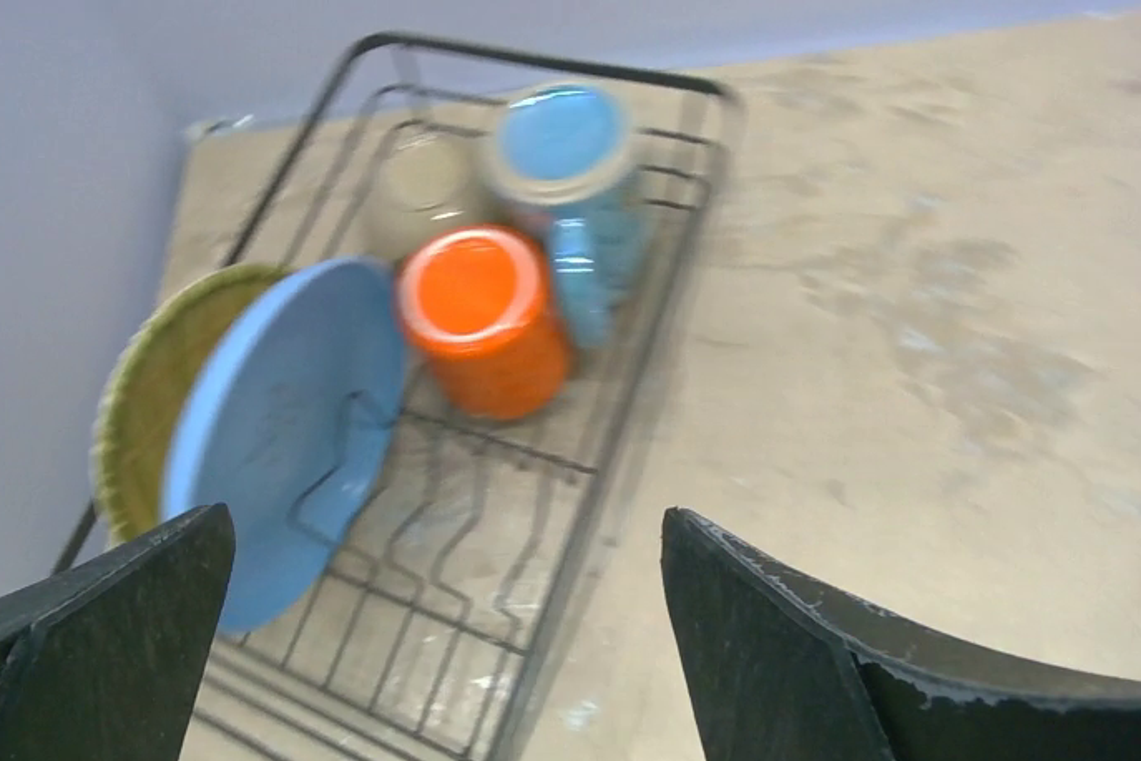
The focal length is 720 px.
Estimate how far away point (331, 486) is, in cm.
42.6
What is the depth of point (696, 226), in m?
0.494
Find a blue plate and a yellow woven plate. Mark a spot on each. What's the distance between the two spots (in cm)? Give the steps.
Blue plate: at (281, 436), depth ≈ 35.6 cm
Yellow woven plate: at (173, 341), depth ≈ 34.9 cm
Offset in the image plane ≈ 6.9 cm
Depth offset = 35.6 − 34.9 = 0.7 cm
Straight-line distance = √(offset in the image plane² + depth offset²) = √(6.9² + 0.7²) = 6.9 cm
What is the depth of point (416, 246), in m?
0.437
